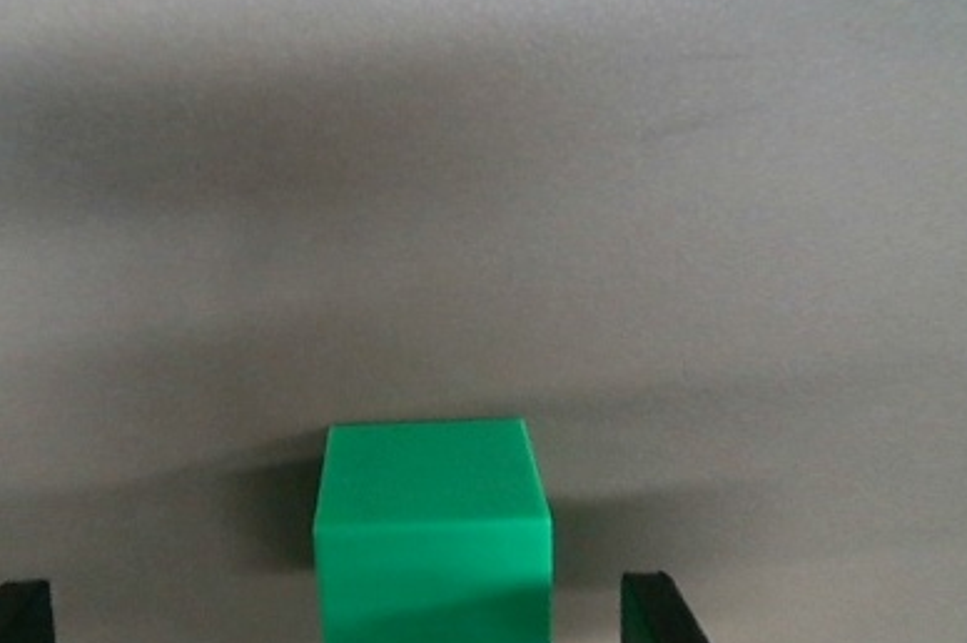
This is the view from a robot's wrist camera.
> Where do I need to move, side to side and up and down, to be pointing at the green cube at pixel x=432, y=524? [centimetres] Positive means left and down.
(-1.5, -2.2)
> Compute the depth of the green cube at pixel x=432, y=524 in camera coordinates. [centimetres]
14.0
